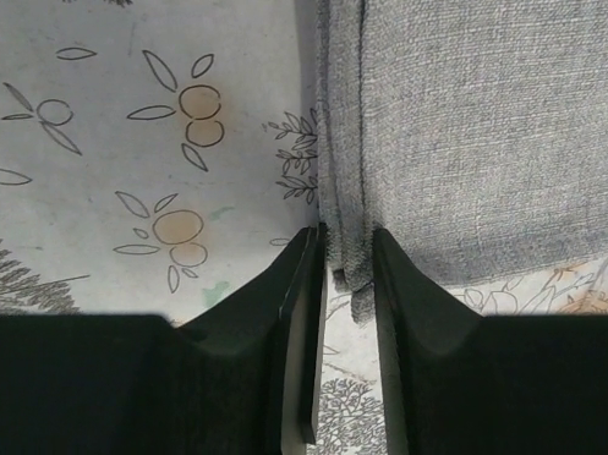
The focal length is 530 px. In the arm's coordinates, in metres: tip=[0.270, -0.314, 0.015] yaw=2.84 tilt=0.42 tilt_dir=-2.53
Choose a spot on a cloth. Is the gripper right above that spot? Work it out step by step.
Cloth: at (593, 66)
Where the gripper would land: (346, 233)
Offset right in the image ≈ 0.068 m
Offset up in the image ≈ 0.044 m
Image right, in the arm's axes = (cos(yaw), sin(yaw)) = (cos(2.84), sin(2.84)) = (-0.955, 0.297)
Image up, in the arm's axes = (-sin(yaw), cos(yaw)) = (-0.297, -0.955)
Move = offset right × image right + offset up × image up = 0.068 × (-0.955, 0.297) + 0.044 × (-0.297, -0.955) = (-0.078, -0.022) m
New position = tip + move = (0.270, -0.314) + (-0.078, -0.022) = (0.192, -0.336) m
Distance to move = √((-0.078)² + (-0.022)²) = 0.081 m
Lined up (within 0.02 m)? 0.081 ≥ 0.02, so no
